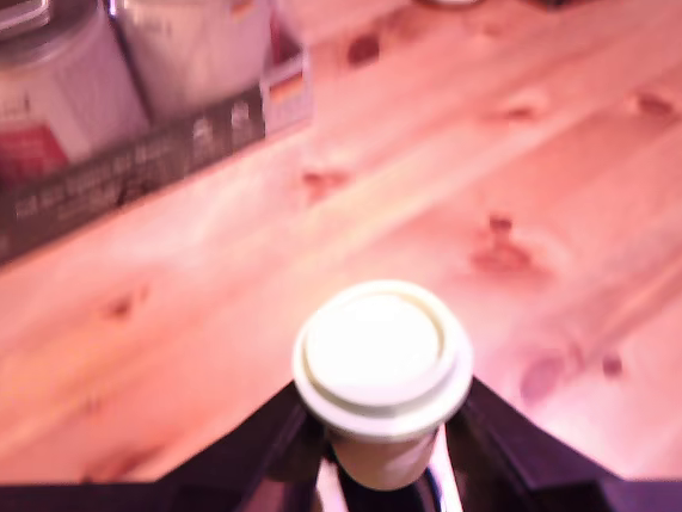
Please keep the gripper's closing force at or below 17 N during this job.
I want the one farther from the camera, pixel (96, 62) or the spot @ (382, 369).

pixel (96, 62)

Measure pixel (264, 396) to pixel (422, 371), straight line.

21 centimetres

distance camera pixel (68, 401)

28 centimetres

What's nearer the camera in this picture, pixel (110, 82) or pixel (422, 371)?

pixel (422, 371)

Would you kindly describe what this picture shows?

A dark gripper holds a small object with a round white top above a knotty wooden surface, with a printed cardboard tray of pale containers at the upper left.

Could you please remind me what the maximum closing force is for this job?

17 N

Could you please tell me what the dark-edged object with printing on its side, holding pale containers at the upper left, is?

A cardboard tray

